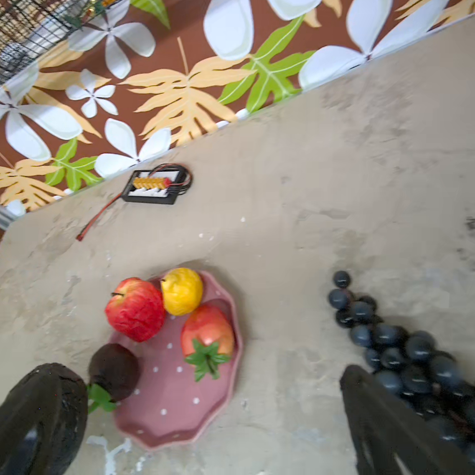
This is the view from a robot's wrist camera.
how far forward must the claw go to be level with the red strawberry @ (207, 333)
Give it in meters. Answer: 0.152 m
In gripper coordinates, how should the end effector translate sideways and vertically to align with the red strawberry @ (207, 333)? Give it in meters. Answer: right: 0.009 m, down: 0.138 m
